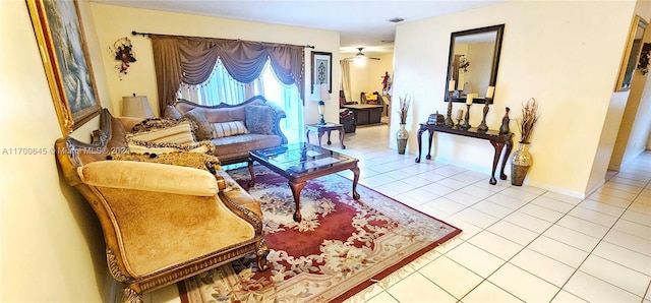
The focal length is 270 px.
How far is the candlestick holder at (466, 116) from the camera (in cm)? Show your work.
Edges: (466, 104), (466, 129)
Physical span ≈ 35.6 cm
Span in pixels = 129 − 104 = 25 px
Depth = focal length × physical span ÷ span in pixels = 270 × 35.6 ÷ 25 = 384.5 cm
